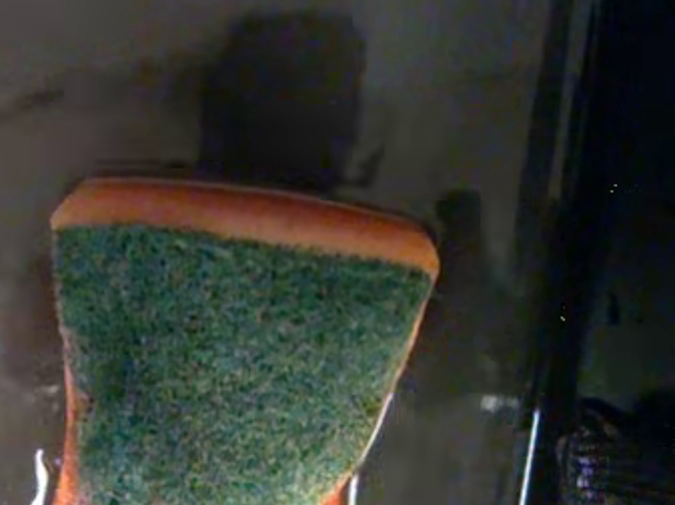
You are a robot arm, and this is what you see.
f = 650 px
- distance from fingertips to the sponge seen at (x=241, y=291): 23 mm
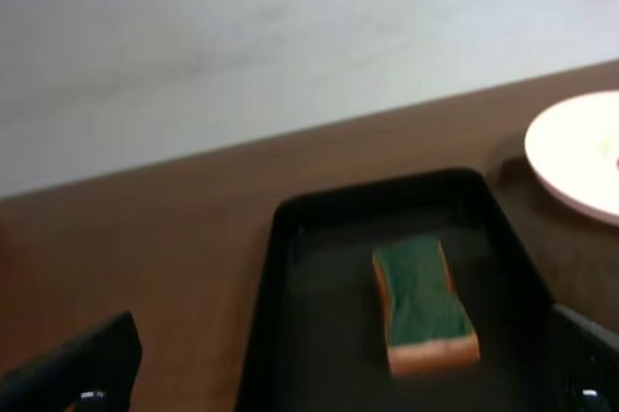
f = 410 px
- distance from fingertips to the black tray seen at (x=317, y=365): 200 mm
